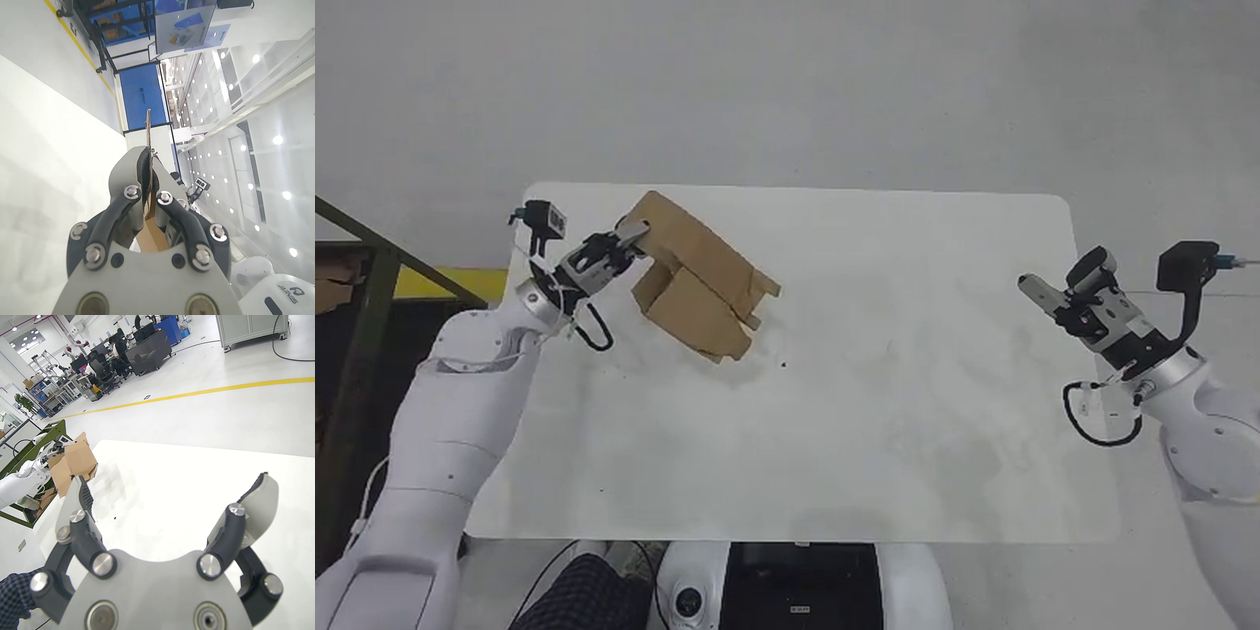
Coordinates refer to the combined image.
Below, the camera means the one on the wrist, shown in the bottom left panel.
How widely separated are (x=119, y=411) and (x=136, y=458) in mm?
2509

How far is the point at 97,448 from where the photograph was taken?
85.3cm

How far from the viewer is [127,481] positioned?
0.562m

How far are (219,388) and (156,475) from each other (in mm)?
1838

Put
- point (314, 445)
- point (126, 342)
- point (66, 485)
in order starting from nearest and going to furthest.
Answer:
point (66, 485) < point (314, 445) < point (126, 342)

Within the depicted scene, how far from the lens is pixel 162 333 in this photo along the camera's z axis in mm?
2856

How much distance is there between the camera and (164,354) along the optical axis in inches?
122.88

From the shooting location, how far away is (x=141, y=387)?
9.903ft

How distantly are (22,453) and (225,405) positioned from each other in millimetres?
1863

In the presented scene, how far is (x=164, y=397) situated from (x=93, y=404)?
100.68 inches

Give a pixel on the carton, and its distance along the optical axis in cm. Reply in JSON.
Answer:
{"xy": [76, 461], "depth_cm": 45.2}

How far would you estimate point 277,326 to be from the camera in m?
1.644

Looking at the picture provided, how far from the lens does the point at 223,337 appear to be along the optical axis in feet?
6.819

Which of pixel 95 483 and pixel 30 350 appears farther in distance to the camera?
pixel 30 350

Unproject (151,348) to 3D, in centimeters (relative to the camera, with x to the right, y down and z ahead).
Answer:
(-13.8, -268.9, 283.2)

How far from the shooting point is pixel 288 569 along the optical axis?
222 mm

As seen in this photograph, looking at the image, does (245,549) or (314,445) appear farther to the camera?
(314,445)

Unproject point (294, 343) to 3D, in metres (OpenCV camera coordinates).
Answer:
(1.891, -1.768, 1.542)
